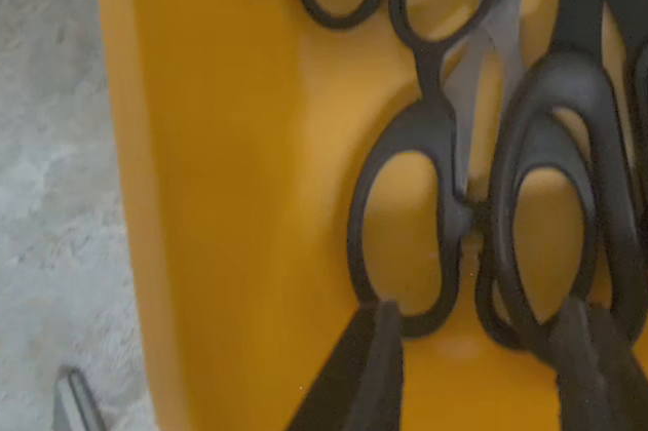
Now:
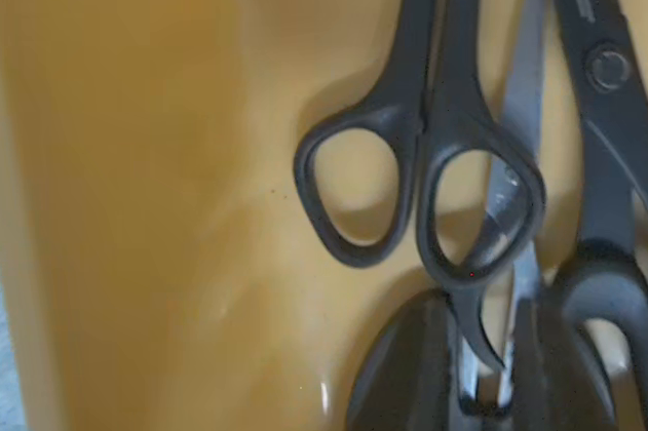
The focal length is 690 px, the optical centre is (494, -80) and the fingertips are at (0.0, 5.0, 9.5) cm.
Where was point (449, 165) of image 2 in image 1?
out of view
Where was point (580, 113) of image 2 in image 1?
out of view
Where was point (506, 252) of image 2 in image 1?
[474, 24]
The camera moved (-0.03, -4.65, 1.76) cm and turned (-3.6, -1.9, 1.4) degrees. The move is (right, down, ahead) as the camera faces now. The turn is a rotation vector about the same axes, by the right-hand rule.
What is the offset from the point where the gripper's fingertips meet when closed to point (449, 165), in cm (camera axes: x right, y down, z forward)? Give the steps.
In image 1: out of view, so can't triangulate
Depth by eye: about 14.6 cm
Right of the camera: about -0.9 cm
Down from the camera: about 4.8 cm
Offset = (right, down, depth) - fingertips = (-0.9, 4.8, 14.6) - (0.0, 5.0, 9.5) = (-0.9, -0.2, 5.1) cm
Would the fingertips close on that exact spot? no
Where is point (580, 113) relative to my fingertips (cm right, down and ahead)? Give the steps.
In image 1: out of view, so can't triangulate
Depth by eye: about 13.9 cm
Right of the camera: about 1.7 cm
Down from the camera: about 3.6 cm
Offset = (right, down, depth) - fingertips = (1.7, 3.6, 13.9) - (0.0, 5.0, 9.5) = (1.7, -1.4, 4.4) cm
Would the fingertips close on that exact spot? no
